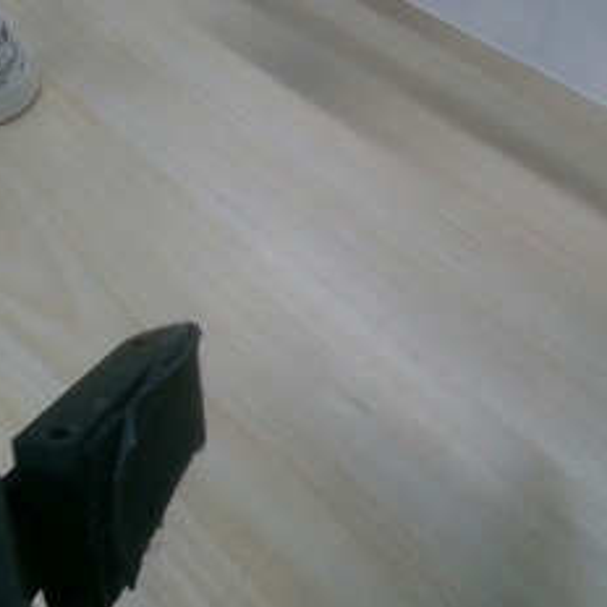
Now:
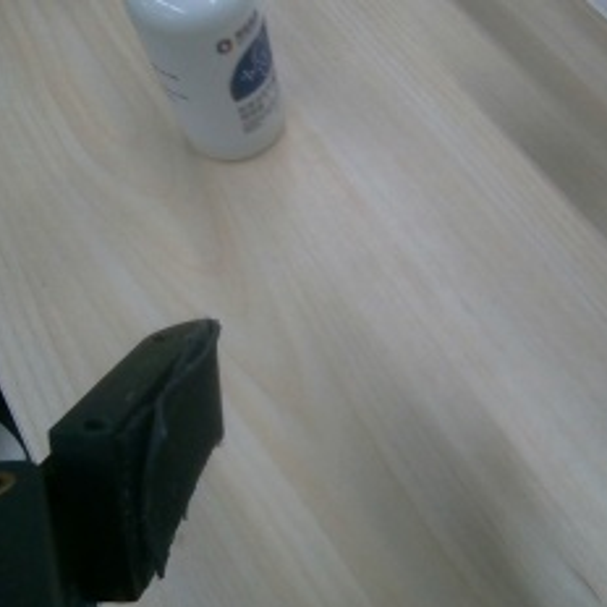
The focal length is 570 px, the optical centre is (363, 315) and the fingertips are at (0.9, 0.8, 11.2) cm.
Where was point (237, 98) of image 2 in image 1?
out of view
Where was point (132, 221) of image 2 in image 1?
out of view
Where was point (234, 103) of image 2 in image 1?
out of view
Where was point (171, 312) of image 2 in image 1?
out of view
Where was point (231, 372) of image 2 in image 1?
[0, 299]
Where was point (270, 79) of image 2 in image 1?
out of view
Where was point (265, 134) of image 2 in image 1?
[17, 95]
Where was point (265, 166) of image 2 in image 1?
[25, 127]
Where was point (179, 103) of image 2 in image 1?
out of view
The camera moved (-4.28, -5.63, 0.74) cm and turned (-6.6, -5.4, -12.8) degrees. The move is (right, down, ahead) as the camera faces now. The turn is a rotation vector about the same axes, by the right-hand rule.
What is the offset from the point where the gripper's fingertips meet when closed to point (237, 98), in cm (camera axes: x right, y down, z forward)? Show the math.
Match in image 1: out of view, so can't triangulate
Depth by eye: about 14.8 cm
Right of the camera = (x - centre x) * depth / focal length = (237 - 363) * 14.8 / 570 = -3.3 cm
Down from the camera = (y - centre y) * depth / focal length = (98 - 315) * 14.8 / 570 = -5.6 cm
Offset = (right, down, depth) - fingertips = (-3.3, -5.6, 14.8) - (0.9, 0.8, 11.2) = (-4.2, -6.4, 3.6) cm
Between the fingers? no
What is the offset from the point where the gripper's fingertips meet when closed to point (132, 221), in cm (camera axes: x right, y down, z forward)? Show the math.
Match in image 1: out of view, so can't triangulate
Depth by eye: about 16.5 cm
Right of the camera = (x - centre x) * depth / focal length = (132 - 363) * 16.5 / 570 = -6.7 cm
Down from the camera = (y - centre y) * depth / focal length = (221 - 315) * 16.5 / 570 = -2.7 cm
Offset = (right, down, depth) - fingertips = (-6.7, -2.7, 16.5) - (0.9, 0.8, 11.2) = (-7.6, -3.5, 5.3) cm
Between the fingers? no
